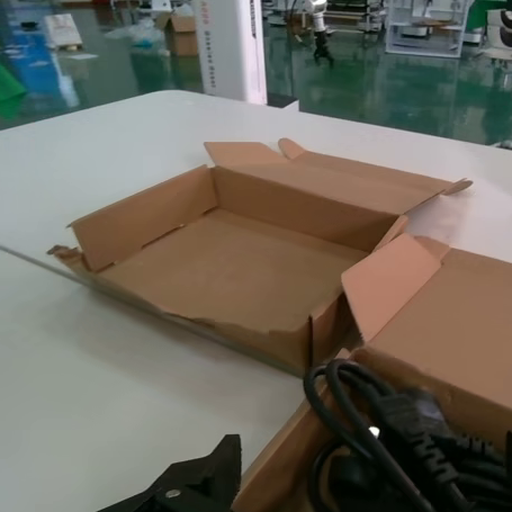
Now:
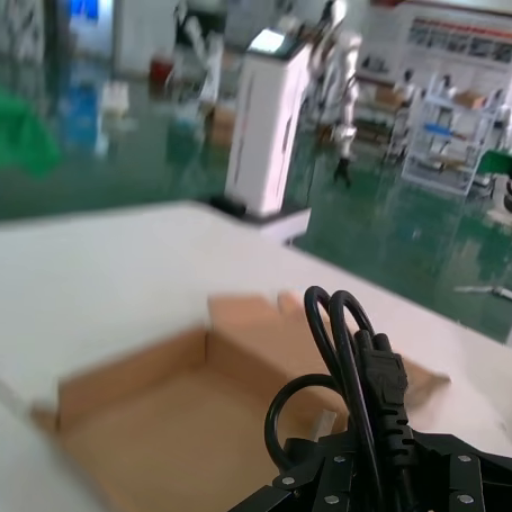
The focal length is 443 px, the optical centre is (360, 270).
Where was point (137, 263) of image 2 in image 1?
[127, 143]
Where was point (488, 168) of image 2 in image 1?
[478, 21]
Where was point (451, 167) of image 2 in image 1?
[438, 28]
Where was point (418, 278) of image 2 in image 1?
hidden
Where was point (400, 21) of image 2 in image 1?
out of view
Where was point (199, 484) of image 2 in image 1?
[239, 293]
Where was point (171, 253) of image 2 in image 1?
[160, 130]
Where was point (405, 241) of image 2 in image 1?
[403, 117]
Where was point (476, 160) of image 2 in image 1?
[463, 15]
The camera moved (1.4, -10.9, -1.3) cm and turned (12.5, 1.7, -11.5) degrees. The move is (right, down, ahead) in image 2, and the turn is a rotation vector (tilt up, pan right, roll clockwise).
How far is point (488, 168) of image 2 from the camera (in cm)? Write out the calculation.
In image 1: (478, 21)
Lens distortion: small
With the camera's turn undone = (478, 21) rotated by (-12.5, -1.7, 11.5) degrees = (489, 160)
Disparity in y = 160 - 168 = -8 px, too small to triangulate
Estimated depth: about 525.9 cm
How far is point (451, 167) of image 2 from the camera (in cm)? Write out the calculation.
In image 1: (438, 28)
Lens distortion: small
With the camera's turn undone = (438, 28) rotated by (-12.5, -1.7, 11.5) degrees = (452, 159)
Disparity in y = 159 - 167 = -8 px, too small to triangulate
Estimated depth: about 575.9 cm
